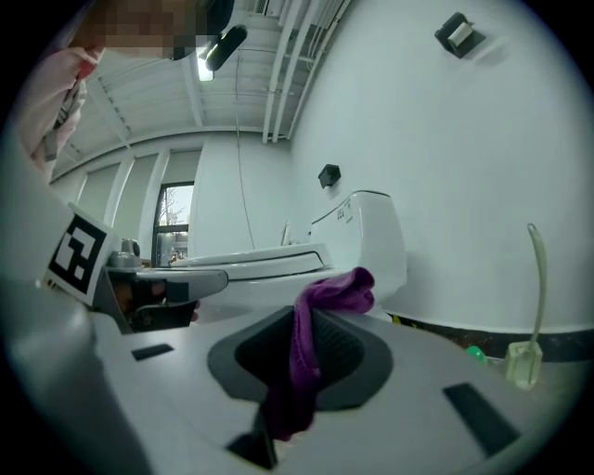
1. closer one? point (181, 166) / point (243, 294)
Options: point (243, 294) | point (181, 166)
point (243, 294)
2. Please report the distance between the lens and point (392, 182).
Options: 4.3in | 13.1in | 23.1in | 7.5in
23.1in
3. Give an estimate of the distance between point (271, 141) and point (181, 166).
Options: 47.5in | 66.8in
66.8in
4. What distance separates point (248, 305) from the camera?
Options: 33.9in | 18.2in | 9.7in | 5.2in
9.7in
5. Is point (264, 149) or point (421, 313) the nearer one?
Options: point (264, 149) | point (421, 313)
point (421, 313)
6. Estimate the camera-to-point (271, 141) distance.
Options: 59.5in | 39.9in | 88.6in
88.6in
